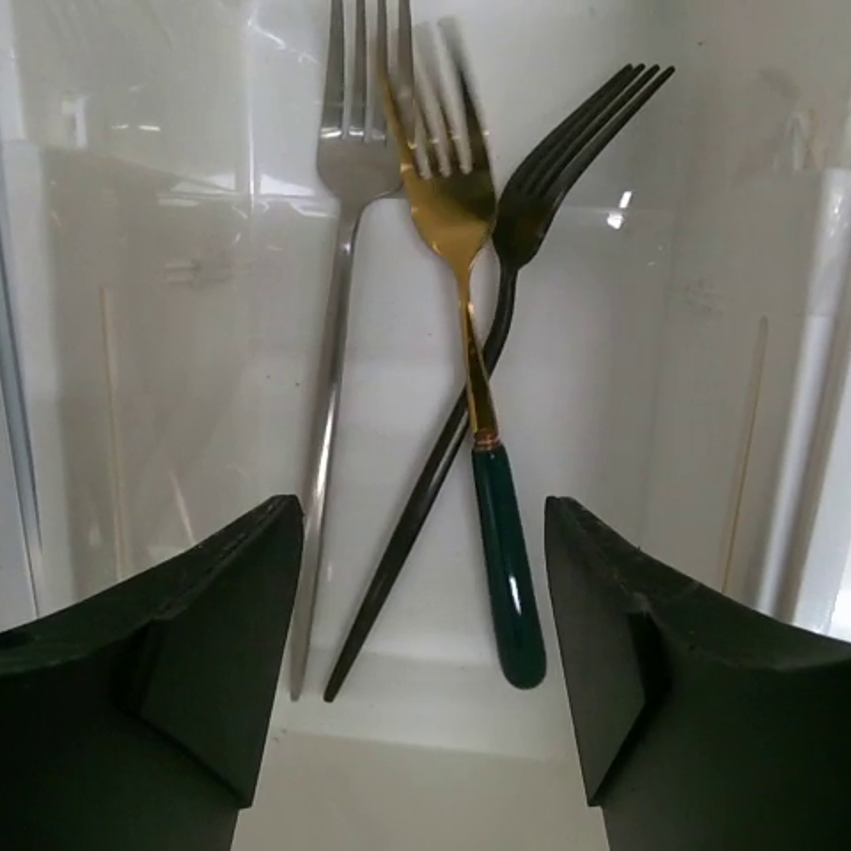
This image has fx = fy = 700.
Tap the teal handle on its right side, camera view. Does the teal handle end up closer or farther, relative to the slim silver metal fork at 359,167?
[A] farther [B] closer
B
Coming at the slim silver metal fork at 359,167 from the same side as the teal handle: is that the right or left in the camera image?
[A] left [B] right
B
